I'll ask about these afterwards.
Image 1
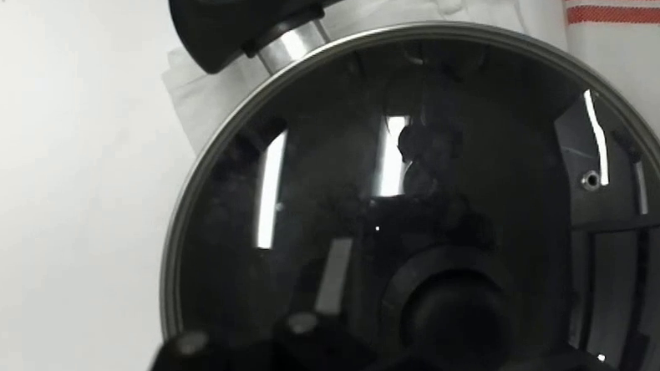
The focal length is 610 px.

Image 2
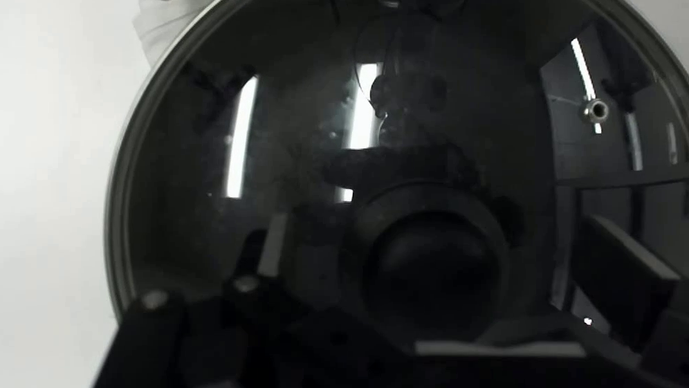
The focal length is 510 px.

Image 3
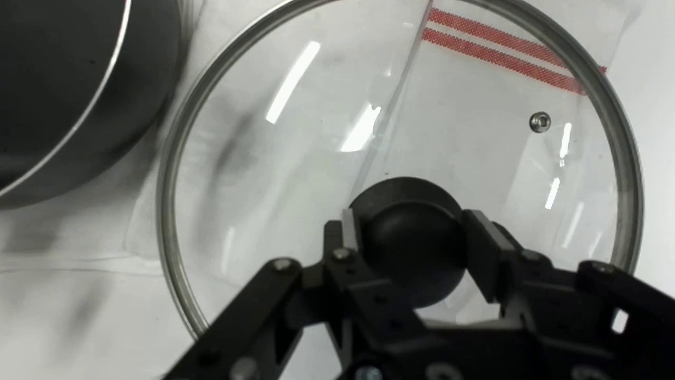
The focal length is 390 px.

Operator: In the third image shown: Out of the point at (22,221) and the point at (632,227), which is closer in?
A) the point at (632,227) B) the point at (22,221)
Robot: A) the point at (632,227)
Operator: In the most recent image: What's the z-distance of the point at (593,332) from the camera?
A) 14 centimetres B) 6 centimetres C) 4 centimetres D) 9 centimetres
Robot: D) 9 centimetres
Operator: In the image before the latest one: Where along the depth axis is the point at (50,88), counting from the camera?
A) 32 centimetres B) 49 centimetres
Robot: A) 32 centimetres
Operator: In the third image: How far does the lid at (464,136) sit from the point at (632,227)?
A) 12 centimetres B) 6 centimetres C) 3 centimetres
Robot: A) 12 centimetres
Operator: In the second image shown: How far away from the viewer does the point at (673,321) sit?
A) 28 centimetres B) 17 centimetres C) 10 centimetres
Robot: C) 10 centimetres
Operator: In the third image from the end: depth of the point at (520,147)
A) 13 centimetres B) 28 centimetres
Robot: B) 28 centimetres
